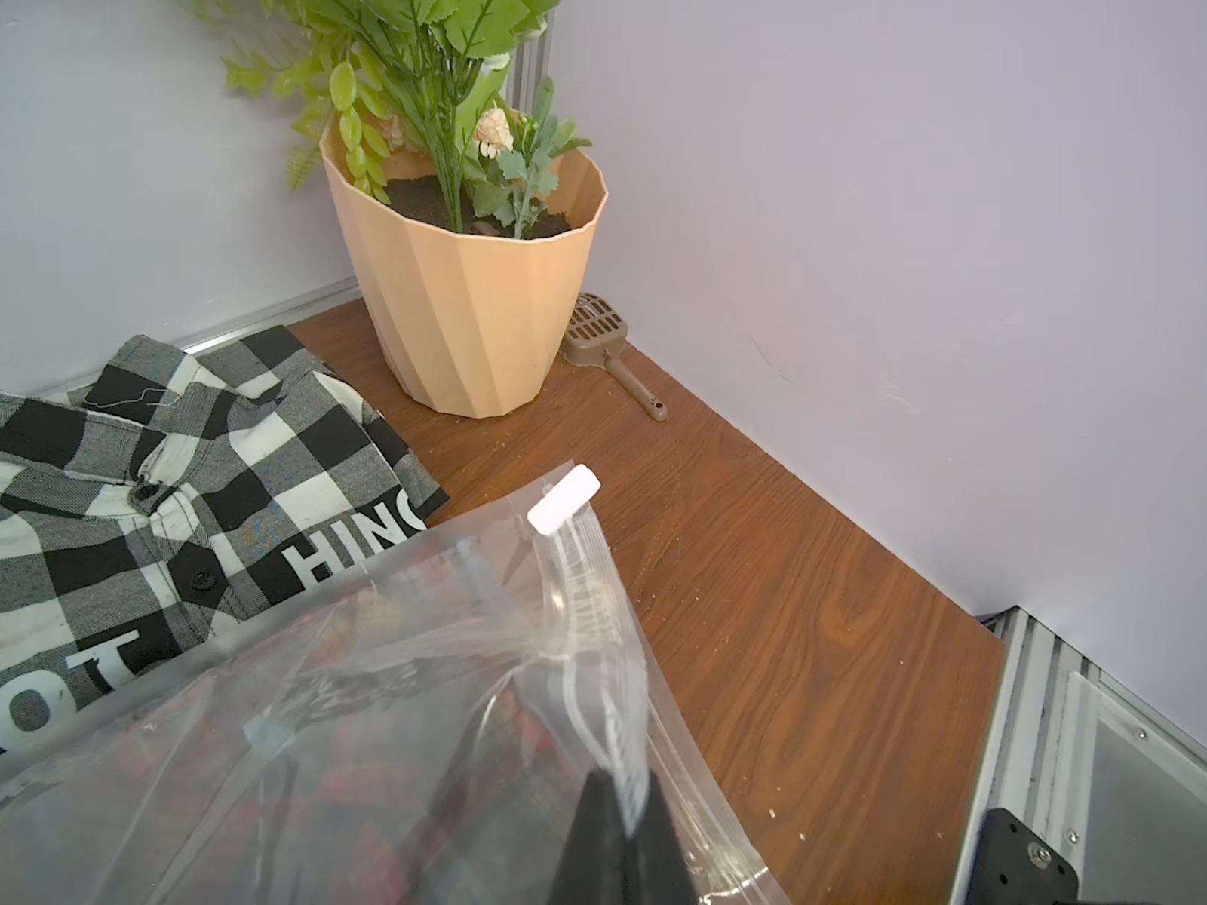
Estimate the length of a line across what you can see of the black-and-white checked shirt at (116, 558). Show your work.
Real size ≈ 18.6 cm
Edges: (28, 398), (171, 656)
Size in the image = sqrt((171 - 28)^2 + (656 - 398)^2) = 295 px
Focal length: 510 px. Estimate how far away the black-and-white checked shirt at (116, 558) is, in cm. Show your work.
Distance from the camera = focal length * real size / size in the image = 510 * 18.6 / 295 = 32.2 cm
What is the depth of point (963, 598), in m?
0.53
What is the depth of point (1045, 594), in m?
0.47
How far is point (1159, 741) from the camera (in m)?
0.45
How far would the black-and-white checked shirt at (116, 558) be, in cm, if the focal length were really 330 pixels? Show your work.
Distance from the camera = focal length * real size / size in the image = 330 * 18.6 / 295 = 20.8 cm
